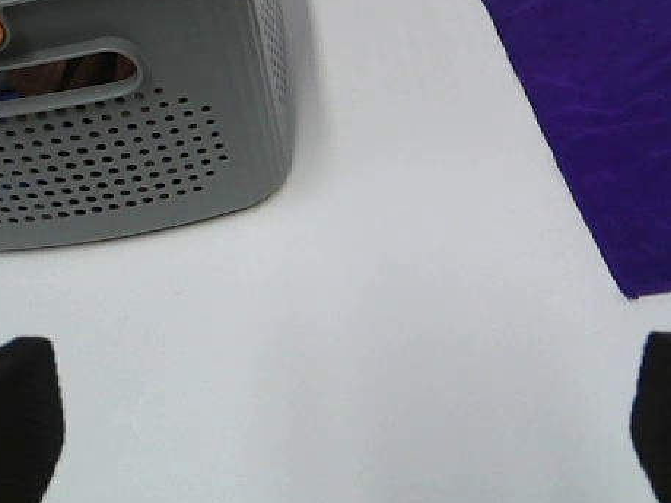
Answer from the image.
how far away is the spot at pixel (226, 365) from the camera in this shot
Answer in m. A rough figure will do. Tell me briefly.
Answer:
The camera is separated from the spot at pixel (226, 365) by 0.42 metres.
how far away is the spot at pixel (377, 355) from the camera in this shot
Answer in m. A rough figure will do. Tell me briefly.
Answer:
The camera is separated from the spot at pixel (377, 355) by 0.41 metres.
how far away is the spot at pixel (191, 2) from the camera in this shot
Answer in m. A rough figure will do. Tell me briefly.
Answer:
The camera is separated from the spot at pixel (191, 2) by 0.34 metres.
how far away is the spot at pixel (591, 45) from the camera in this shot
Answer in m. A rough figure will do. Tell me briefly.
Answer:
The camera is separated from the spot at pixel (591, 45) by 0.54 metres.
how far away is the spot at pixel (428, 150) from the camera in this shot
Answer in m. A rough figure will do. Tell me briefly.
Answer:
The camera is separated from the spot at pixel (428, 150) by 0.50 metres.
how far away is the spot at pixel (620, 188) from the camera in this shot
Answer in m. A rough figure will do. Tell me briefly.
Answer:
The camera is separated from the spot at pixel (620, 188) by 0.46 metres.
